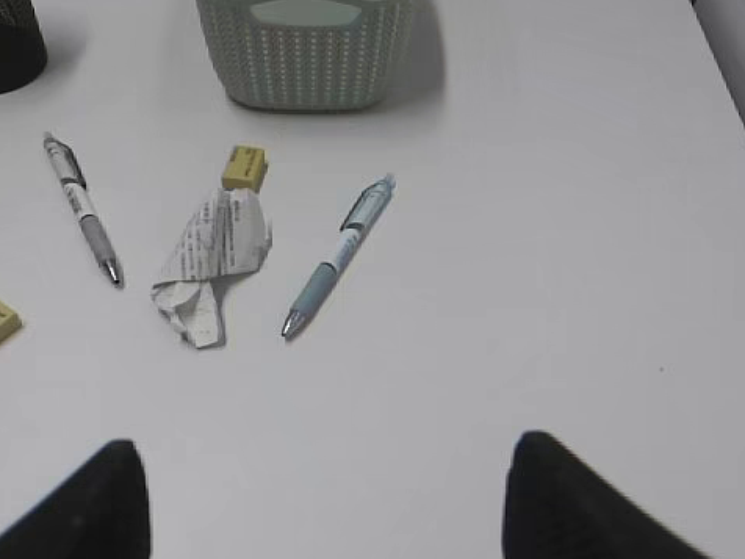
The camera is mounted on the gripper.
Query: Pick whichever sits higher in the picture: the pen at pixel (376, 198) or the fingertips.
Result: the pen at pixel (376, 198)
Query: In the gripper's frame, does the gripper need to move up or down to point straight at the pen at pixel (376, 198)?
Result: down
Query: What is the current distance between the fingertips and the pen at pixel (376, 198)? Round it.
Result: 15 in
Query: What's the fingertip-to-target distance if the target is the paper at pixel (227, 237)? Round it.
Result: 13 in
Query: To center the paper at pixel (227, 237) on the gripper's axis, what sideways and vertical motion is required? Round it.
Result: 2 in to the left / 2 in down
